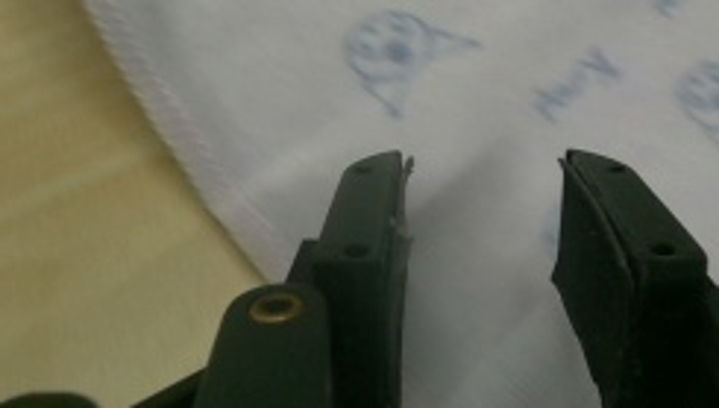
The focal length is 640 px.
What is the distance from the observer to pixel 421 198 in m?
0.121

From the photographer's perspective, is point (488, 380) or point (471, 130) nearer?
point (488, 380)

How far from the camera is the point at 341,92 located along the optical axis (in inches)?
5.14

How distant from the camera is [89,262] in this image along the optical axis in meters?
0.124

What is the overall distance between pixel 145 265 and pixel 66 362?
2.1cm

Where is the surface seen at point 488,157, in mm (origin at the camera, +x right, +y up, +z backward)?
(27, 10, -131)

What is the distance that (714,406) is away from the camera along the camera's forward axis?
6.5 centimetres

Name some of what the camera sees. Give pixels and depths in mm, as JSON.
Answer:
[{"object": "hem", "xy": [118, 45], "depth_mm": 124}]

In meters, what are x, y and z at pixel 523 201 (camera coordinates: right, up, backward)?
(0.033, 0.001, -0.126)

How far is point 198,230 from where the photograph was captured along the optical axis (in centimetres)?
11.0

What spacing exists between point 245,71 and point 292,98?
0.011m

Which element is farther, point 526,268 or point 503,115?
point 503,115

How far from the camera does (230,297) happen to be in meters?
0.104

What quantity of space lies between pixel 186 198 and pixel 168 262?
0.011 meters

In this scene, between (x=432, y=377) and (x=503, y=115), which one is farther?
(x=503, y=115)

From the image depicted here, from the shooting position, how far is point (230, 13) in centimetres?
13.9

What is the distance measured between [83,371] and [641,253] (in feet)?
0.309

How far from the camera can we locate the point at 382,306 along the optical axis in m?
0.075
